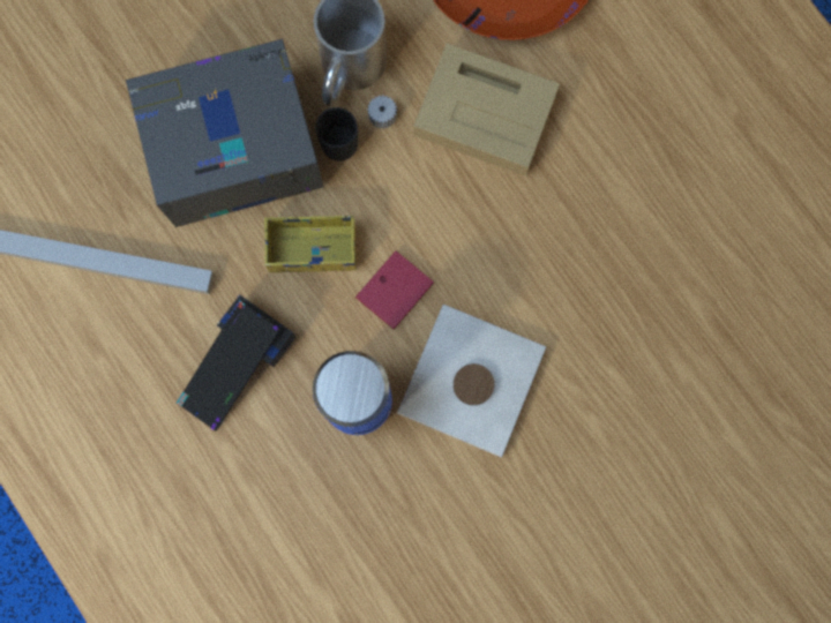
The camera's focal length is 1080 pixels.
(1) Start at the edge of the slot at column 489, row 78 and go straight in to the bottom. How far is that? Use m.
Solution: 0.017
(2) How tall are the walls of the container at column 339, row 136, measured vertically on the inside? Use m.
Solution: 0.046
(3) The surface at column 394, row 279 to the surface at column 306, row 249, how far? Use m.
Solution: 0.093
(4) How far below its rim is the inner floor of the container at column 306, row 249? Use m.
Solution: 0.032
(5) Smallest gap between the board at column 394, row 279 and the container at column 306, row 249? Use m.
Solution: 0.018
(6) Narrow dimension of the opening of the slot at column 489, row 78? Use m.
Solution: 0.012
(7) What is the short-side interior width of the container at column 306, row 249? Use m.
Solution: 0.042
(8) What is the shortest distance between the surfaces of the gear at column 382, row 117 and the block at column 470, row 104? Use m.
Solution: 0.022
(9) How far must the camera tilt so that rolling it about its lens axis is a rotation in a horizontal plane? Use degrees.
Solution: 10
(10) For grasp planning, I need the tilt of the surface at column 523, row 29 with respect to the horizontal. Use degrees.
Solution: 29
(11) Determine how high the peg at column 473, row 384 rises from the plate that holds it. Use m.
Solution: 0.007
